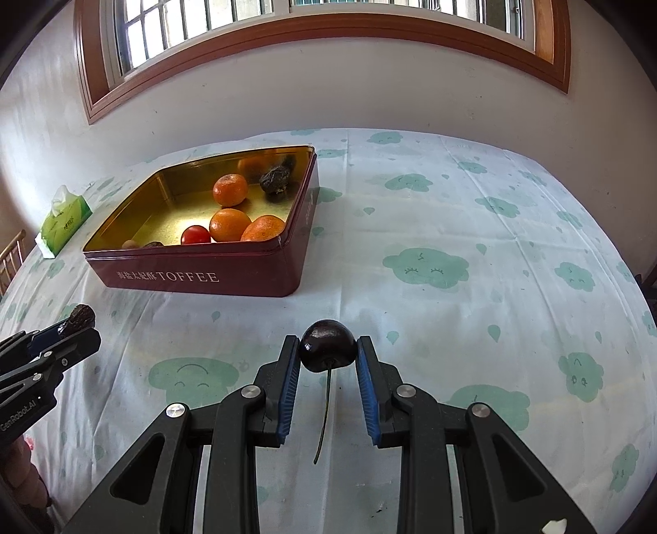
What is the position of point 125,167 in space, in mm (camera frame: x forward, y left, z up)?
(639, 743, 410)

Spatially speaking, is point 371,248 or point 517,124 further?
point 517,124

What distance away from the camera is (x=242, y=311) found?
0.174 m

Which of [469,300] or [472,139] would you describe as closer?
[469,300]

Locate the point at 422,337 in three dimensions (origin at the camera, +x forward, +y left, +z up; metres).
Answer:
(0.152, -0.062, -0.038)

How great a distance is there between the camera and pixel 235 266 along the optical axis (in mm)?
160

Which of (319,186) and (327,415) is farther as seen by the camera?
(319,186)

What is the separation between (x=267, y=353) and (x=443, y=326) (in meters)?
0.117

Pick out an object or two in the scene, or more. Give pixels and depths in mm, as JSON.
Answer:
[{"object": "dark cherry", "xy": [329, 345], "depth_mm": 109}, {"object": "tin", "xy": [197, 275], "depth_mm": 170}]

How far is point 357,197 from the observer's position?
26.7cm

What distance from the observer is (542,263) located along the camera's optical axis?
188 mm

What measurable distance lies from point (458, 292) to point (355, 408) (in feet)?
0.374

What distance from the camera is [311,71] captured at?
44.0 cm

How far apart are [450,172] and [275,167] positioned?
0.245 meters

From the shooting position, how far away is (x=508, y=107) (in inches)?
15.89

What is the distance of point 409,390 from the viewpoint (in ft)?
0.248

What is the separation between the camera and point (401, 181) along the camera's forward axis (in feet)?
0.953

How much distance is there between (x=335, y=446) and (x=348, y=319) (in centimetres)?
8.2
